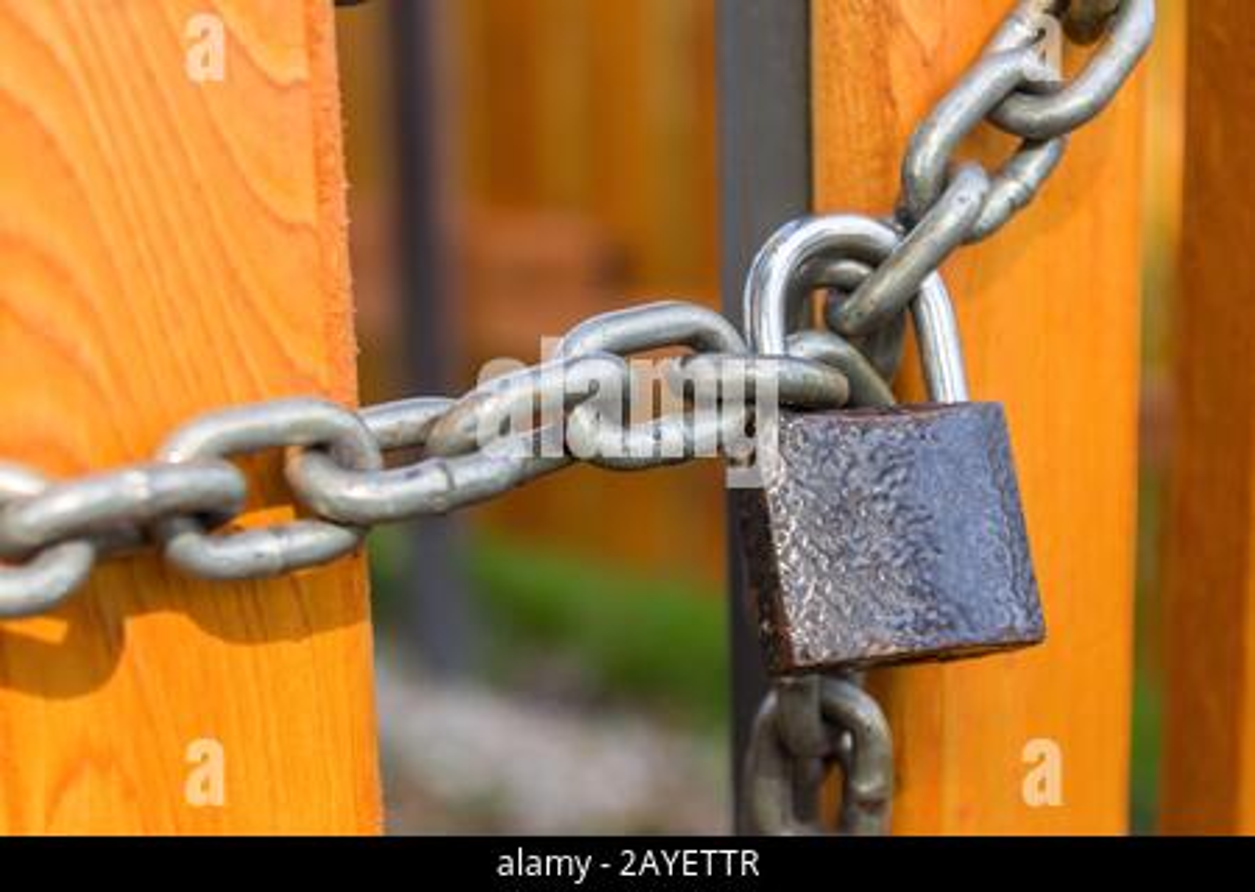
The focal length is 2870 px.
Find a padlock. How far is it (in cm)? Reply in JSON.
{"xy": [882, 503], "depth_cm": 52.4}
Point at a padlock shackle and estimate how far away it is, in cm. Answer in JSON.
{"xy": [860, 246], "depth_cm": 52.8}
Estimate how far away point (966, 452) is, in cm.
52.6
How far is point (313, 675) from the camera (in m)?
0.520
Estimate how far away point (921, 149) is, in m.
0.528
